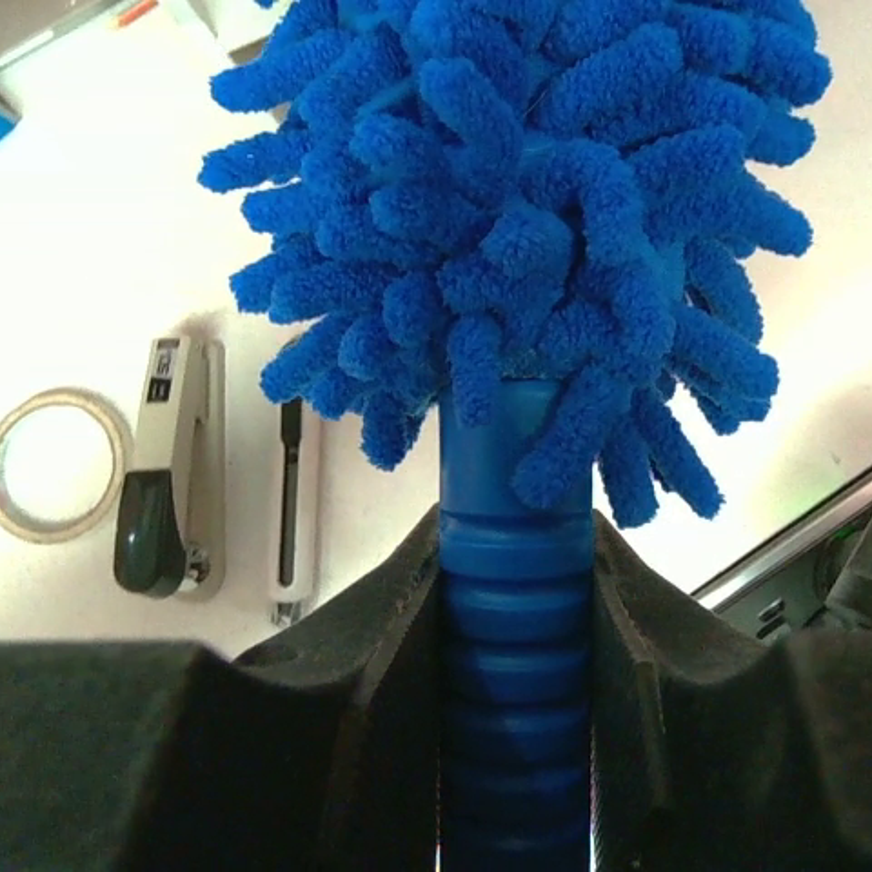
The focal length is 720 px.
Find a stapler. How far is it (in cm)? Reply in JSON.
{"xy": [169, 531], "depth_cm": 37.3}
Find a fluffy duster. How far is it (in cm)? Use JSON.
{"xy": [505, 189], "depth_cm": 9.7}
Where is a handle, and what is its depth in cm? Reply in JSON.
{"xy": [516, 562], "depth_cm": 10.6}
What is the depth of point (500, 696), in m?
0.11
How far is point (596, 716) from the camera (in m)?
0.11
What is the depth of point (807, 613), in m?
0.38
